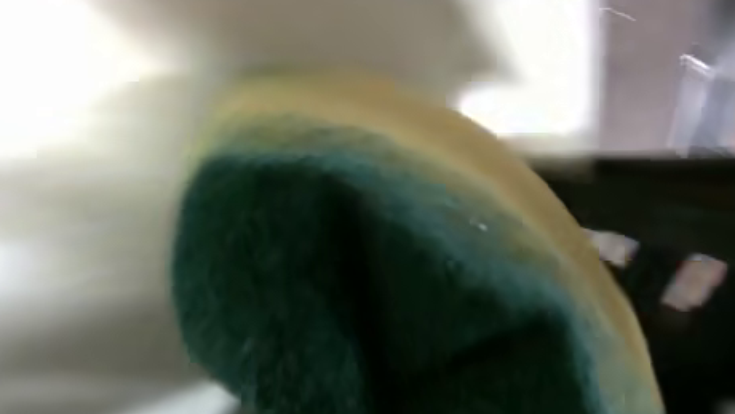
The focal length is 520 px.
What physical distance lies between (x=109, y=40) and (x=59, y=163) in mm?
17

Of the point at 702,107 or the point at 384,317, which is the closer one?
the point at 384,317

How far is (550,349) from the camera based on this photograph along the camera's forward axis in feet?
0.28

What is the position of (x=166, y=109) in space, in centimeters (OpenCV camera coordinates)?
(-2.8, -1.4, 7.2)

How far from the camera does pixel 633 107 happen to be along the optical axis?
6.81 inches

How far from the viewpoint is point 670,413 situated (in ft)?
0.34

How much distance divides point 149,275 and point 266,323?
20 millimetres

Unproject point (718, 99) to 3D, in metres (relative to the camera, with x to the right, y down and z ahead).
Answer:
(0.150, -0.046, 0.225)

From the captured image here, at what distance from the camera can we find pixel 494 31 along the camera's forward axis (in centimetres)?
11.3

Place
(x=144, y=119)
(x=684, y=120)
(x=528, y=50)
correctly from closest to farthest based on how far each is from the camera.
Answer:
(x=144, y=119)
(x=528, y=50)
(x=684, y=120)

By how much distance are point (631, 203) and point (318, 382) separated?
65 mm

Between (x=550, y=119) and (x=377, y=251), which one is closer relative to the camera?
(x=377, y=251)

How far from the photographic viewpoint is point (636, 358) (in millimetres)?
98

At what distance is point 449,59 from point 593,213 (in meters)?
0.04

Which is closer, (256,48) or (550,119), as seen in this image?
(256,48)

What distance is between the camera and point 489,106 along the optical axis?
123mm

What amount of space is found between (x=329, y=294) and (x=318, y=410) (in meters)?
0.02

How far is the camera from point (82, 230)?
0.07 meters

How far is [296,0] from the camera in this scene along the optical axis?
0.259 feet

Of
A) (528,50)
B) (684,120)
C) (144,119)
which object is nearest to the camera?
(144,119)

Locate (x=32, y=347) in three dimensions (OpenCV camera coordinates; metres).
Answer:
(-0.047, 0.020, 0.070)

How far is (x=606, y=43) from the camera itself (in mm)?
145
